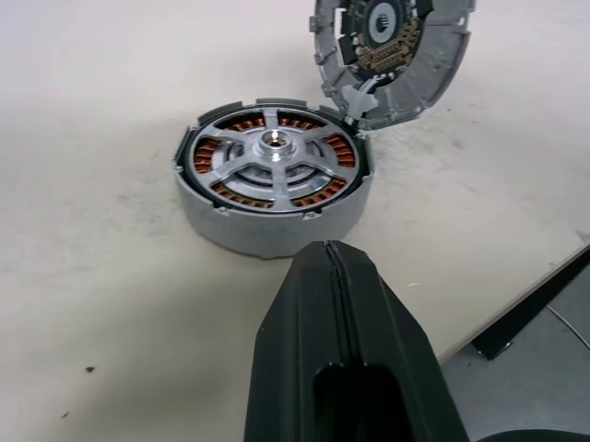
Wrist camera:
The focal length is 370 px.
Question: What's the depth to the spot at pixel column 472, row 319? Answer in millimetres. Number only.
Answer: 141

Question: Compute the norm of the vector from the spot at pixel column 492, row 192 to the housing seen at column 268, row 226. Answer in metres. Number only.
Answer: 0.125

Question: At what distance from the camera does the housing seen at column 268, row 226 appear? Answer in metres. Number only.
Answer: 0.142

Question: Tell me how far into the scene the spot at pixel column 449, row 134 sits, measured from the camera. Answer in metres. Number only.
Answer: 0.225

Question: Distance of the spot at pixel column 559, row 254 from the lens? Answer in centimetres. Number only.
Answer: 16.4

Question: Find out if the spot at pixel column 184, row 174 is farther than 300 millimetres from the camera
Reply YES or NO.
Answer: NO

